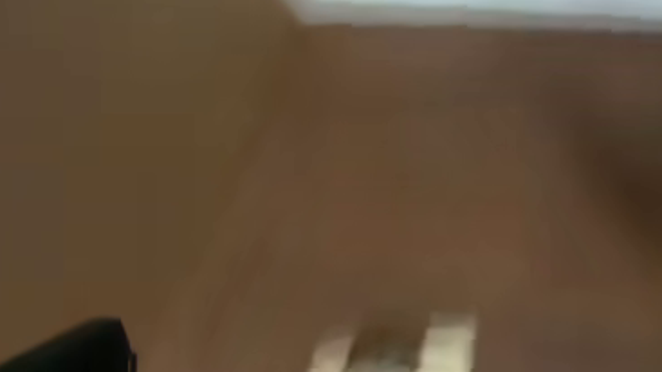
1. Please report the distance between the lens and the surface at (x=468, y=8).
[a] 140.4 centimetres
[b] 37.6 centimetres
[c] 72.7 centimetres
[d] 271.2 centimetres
c
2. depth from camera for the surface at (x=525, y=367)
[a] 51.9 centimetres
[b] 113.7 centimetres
a
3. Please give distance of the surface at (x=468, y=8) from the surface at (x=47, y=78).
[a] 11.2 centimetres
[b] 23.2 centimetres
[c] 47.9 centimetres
c
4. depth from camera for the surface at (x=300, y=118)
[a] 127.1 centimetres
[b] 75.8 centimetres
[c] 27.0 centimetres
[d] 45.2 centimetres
b
